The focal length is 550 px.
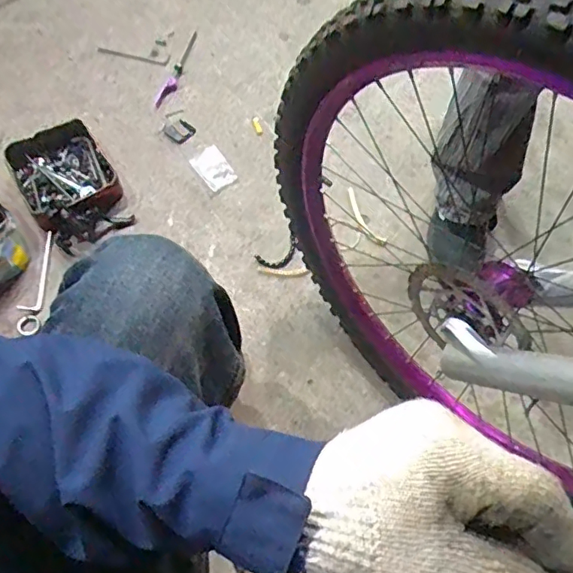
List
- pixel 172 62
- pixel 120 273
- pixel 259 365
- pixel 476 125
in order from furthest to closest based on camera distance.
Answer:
pixel 172 62
pixel 259 365
pixel 476 125
pixel 120 273

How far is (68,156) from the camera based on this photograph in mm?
938

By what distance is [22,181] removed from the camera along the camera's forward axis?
0.928 m

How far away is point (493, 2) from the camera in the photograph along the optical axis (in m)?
0.363

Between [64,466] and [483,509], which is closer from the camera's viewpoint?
[483,509]

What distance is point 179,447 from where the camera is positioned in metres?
0.286

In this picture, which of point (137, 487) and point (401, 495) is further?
point (137, 487)

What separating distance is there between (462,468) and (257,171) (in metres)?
0.819

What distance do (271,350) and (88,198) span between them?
398 millimetres

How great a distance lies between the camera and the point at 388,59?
1.591 ft

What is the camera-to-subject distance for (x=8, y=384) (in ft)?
1.000

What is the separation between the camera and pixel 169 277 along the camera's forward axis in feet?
1.274

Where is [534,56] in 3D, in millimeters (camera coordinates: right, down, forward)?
(164, -153, 366)

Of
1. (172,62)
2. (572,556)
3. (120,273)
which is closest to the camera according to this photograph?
(572,556)

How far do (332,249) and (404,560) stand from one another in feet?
1.949

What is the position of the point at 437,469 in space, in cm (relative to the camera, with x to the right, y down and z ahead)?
(6.7, 8.2, 24.9)

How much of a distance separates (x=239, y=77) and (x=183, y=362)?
77.3 cm

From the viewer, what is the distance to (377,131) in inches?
42.07

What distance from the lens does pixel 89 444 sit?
0.290 meters

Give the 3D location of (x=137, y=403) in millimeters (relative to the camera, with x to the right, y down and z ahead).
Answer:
(-82, 64, 305)

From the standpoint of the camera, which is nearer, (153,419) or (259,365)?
(153,419)

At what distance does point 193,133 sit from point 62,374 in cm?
74.3

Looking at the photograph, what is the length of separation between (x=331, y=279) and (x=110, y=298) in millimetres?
511
